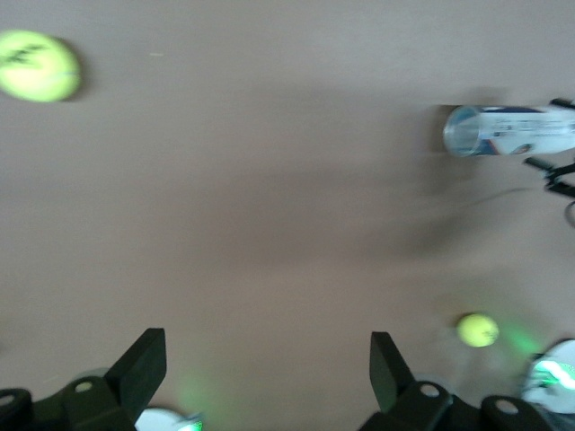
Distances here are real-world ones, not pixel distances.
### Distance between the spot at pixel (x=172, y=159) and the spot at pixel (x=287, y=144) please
My estimate is 160 mm.

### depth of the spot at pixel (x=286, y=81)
I'd say 463 mm.

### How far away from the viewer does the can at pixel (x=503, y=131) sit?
It's 508 mm away.

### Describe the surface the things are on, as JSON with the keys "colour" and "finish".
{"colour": "greyish beige", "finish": "smooth and slightly shiny"}

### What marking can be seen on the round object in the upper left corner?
It has dark, blurry printed lettering or a logo on it.

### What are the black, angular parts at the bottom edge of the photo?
The gripper's fingers

